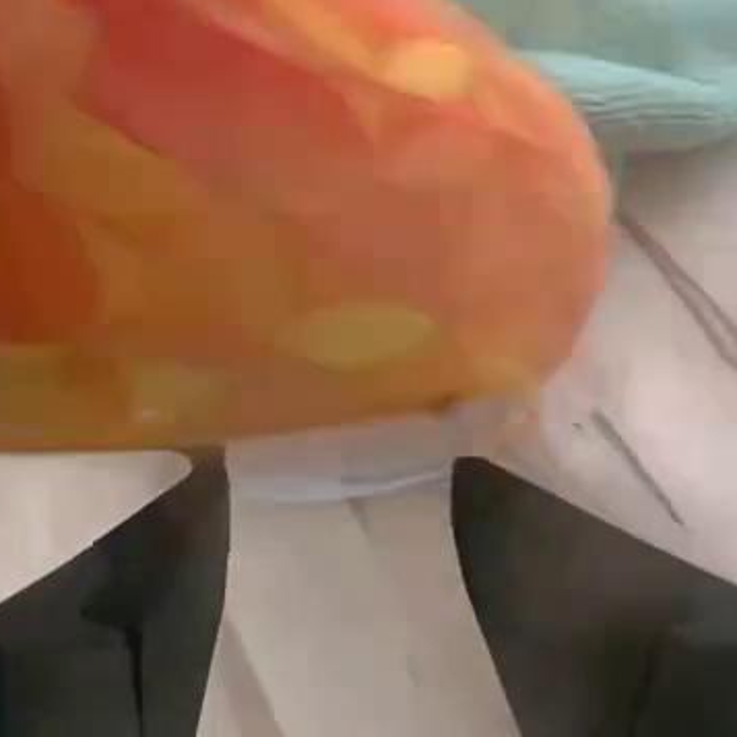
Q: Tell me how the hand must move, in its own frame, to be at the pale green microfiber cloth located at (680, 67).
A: 8.9 cm right, 6.8 cm up, 8.3 cm forward
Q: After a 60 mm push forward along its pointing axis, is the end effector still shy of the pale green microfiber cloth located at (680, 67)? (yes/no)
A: yes
